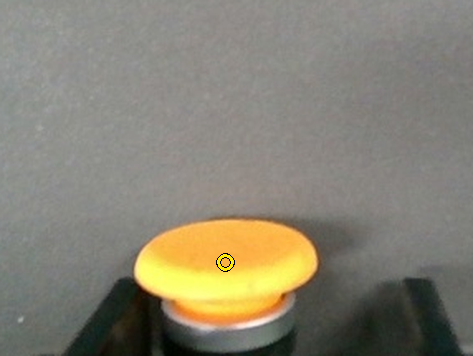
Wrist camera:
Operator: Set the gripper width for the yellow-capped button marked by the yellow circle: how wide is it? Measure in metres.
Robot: 0.039 m
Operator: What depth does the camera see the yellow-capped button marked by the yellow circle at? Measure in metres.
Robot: 0.135 m
